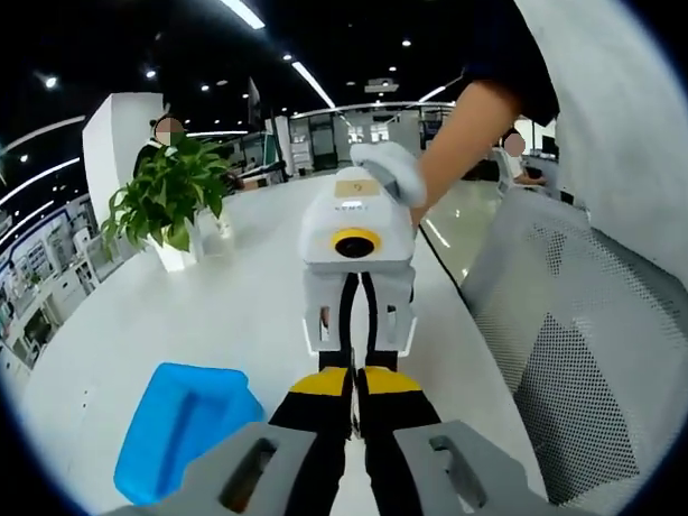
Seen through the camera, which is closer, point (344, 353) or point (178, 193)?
point (344, 353)

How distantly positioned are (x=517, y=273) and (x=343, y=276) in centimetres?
19.9

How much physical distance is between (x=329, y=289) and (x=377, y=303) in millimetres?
36

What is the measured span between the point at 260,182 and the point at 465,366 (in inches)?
109.48

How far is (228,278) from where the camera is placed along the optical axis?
0.44m

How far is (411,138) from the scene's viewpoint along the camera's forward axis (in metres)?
5.08

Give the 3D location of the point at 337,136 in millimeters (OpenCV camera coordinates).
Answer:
(-164, -2847, 5033)

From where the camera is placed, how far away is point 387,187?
134 millimetres

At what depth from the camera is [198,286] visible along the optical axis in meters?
0.43

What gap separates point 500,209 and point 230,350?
39.3cm

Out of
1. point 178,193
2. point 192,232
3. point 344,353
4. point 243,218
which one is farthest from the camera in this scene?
point 243,218

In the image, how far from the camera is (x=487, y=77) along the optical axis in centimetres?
18.2

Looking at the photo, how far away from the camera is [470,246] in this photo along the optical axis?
2.11 m

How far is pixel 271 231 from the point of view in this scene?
660 millimetres

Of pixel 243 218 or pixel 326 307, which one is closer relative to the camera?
pixel 326 307

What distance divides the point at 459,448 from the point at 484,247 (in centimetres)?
29.1

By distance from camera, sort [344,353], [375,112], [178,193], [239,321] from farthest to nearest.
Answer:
[375,112] → [178,193] → [239,321] → [344,353]

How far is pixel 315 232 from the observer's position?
0.433 ft

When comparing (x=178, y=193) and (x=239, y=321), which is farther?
(x=178, y=193)

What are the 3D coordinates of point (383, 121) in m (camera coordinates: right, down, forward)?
(0.917, -3.245, 4.915)

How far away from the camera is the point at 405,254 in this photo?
0.492ft

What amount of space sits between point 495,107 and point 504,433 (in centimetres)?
33.4

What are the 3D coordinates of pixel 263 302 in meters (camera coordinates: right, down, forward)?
(-0.127, 0.069, 0.354)
